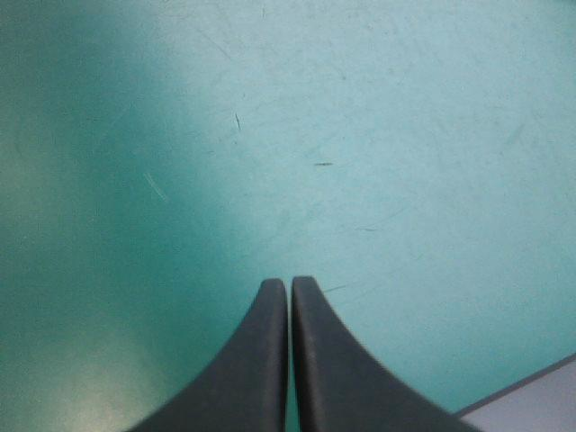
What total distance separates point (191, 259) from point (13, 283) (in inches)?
2.99

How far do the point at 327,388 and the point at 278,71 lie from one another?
0.574ft

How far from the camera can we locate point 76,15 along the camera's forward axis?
228mm

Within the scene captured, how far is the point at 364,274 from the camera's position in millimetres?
191

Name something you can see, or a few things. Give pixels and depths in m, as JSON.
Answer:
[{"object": "teal-green cover", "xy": [378, 135], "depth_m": 0.208}]

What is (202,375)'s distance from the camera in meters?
0.074

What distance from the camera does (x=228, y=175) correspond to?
20.4 centimetres

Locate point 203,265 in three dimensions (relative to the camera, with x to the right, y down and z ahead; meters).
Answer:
(-0.035, 0.031, 0.192)

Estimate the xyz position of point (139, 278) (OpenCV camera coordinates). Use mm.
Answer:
(-62, 36, 191)

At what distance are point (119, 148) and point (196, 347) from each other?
0.097 metres

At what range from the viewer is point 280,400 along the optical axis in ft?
0.231

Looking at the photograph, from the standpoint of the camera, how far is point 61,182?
0.204 m

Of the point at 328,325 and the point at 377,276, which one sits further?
the point at 377,276

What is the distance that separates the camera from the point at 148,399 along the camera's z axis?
7.04 inches

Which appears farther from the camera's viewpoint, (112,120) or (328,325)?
(112,120)

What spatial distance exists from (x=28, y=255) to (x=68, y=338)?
4.1 centimetres

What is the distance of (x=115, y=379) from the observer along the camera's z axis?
0.181 metres
